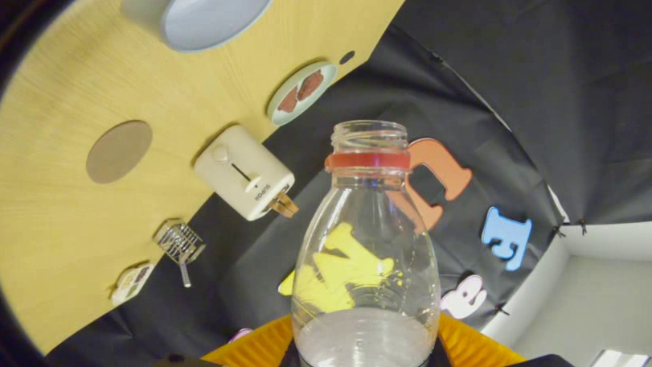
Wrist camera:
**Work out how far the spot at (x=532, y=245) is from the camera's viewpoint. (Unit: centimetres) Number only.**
104.4

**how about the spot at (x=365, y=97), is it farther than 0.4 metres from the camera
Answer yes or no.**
yes

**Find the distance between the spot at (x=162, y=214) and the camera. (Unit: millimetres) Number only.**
513

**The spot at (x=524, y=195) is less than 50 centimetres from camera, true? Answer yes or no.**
no

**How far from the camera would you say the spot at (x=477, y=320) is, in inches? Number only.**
39.9

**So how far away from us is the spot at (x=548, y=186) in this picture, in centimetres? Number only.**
103.7

